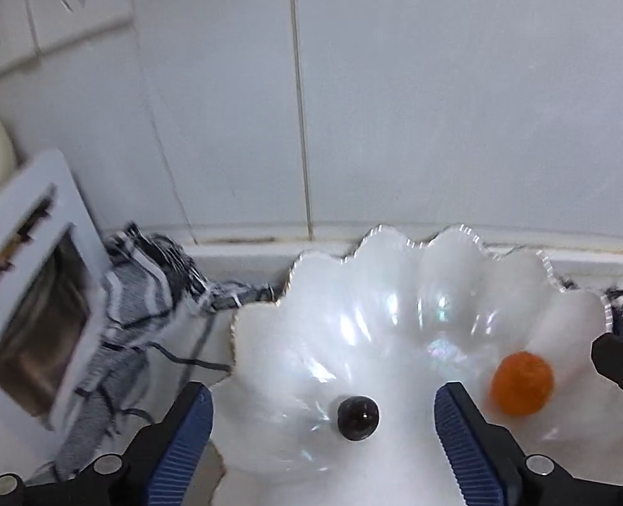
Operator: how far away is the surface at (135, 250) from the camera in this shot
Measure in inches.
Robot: 11.2 inches
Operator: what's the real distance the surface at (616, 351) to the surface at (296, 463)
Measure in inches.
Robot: 7.3 inches
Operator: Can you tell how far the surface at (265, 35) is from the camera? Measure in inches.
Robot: 8.7 inches
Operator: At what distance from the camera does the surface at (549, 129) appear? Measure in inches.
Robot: 9.5 inches
